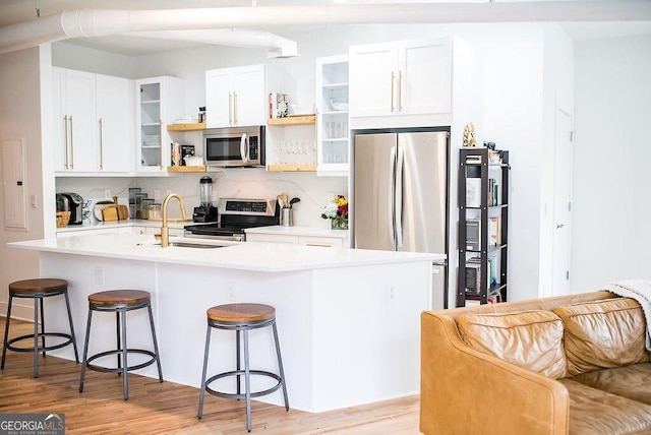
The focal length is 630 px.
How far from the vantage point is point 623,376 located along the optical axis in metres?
3.18

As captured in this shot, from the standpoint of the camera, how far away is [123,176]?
7.11m

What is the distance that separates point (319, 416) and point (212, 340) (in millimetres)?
861

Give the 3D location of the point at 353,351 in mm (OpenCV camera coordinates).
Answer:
(168, 805, 3795)

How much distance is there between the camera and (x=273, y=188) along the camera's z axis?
21.7 ft

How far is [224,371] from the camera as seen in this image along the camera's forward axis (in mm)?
3980

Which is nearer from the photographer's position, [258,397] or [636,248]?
[258,397]

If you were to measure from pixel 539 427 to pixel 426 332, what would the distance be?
0.80 metres

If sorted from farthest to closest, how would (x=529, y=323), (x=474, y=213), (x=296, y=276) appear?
1. (x=474, y=213)
2. (x=296, y=276)
3. (x=529, y=323)

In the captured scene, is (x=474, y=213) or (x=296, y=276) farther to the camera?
(x=474, y=213)

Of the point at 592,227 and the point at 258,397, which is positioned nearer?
the point at 258,397

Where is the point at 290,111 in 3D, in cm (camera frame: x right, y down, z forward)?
(-34, -104, 617)

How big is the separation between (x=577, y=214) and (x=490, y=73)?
2.04 metres

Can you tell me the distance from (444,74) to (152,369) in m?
3.10

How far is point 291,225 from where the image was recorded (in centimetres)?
644

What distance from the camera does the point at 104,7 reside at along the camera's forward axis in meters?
5.23

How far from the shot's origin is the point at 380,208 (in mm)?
5223

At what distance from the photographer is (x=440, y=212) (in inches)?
197

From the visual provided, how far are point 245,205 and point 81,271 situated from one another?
2.25 meters

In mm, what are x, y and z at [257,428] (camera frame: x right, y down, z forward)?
(-372, 1160, 3465)

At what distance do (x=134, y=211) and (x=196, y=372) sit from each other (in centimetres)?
390

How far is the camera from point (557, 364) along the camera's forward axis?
3182 millimetres

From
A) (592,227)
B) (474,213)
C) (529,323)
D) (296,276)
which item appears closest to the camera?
(529,323)
